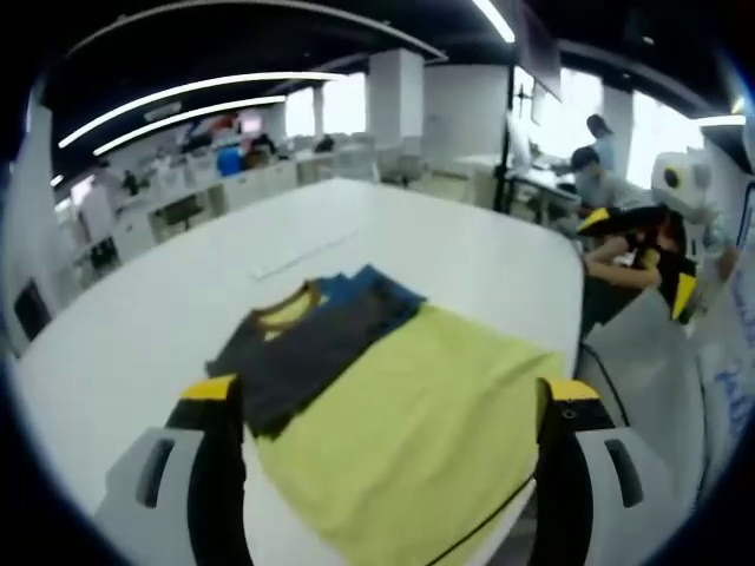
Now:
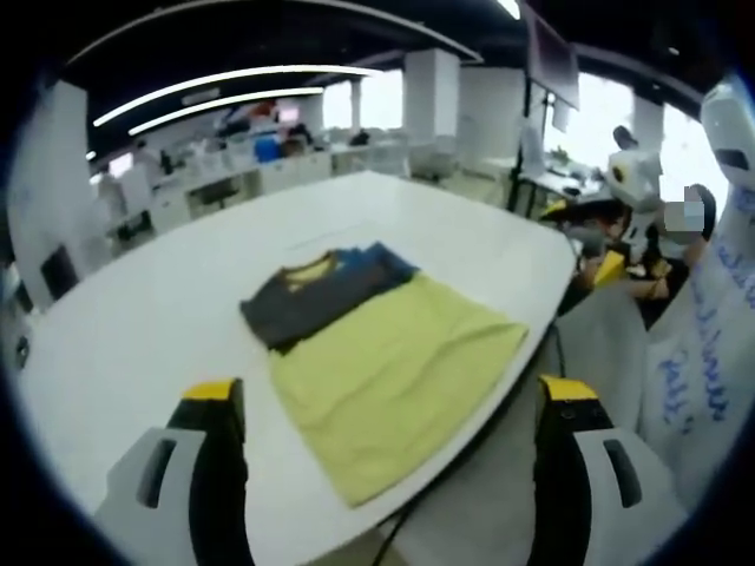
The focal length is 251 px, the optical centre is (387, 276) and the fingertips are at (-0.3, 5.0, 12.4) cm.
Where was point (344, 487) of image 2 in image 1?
out of view
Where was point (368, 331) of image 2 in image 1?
[380, 393]
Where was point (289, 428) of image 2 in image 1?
[307, 533]
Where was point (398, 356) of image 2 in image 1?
[428, 416]
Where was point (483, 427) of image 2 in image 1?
[536, 482]
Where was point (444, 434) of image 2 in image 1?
[499, 505]
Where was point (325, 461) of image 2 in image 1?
out of view
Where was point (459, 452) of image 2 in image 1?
[515, 521]
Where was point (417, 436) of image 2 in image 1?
[470, 511]
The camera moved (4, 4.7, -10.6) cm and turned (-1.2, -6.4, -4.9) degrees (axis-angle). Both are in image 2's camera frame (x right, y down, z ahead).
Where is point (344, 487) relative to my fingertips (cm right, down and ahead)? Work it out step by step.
Same point in image 1: out of view, so can't triangulate
Estimated depth: about 19.0 cm
Right of the camera: about -4.5 cm
Down from the camera: about 22.2 cm
From the fingertips = (right, down, depth) - fingertips = (-4.5, 22.2, 19.0) - (-0.3, 5.0, 12.4) = (-4.2, 17.2, 6.6) cm
Between the fingers? no
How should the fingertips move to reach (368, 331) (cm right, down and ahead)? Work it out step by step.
Same point in image 1: (380, 393)
Lens distortion: too large to triangulate
Estimated depth: about 38.4 cm
Right of the camera: about -2.9 cm
Down from the camera: about 8.7 cm
From the fingertips = (right, down, depth) - fingertips = (-2.9, 8.7, 38.4) - (-0.3, 5.0, 12.4) = (-2.6, 3.7, 26.0) cm
Between the fingers? no
